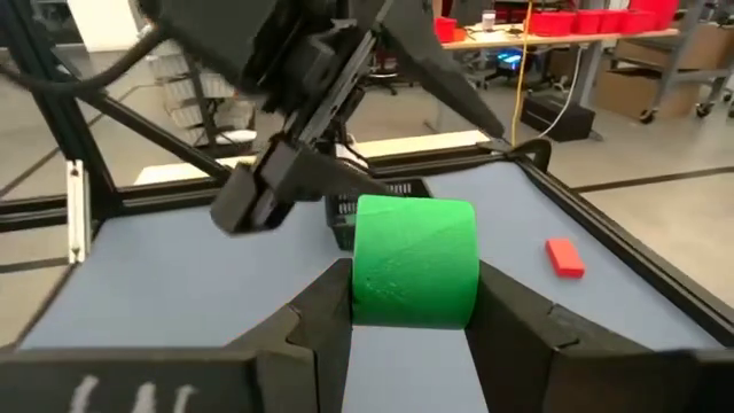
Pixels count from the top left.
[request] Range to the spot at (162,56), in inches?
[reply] 89.5
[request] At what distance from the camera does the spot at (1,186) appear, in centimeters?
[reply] 237.8
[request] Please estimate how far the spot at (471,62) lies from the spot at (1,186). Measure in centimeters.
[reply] 406.7
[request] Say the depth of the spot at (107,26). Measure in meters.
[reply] 4.307
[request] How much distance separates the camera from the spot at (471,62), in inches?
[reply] 155.4
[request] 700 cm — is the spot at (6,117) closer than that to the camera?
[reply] yes
